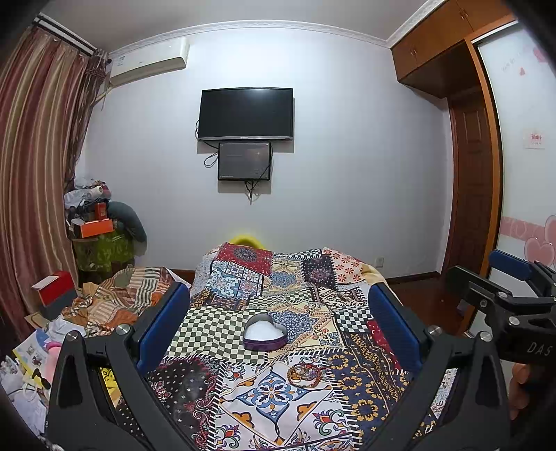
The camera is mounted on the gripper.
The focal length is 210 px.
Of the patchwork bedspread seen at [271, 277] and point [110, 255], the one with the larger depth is point [110, 255].
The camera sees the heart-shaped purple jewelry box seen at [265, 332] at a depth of 44 centimetres.
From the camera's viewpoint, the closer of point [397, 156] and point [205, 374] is point [205, 374].
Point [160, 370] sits 30 centimetres from the camera.
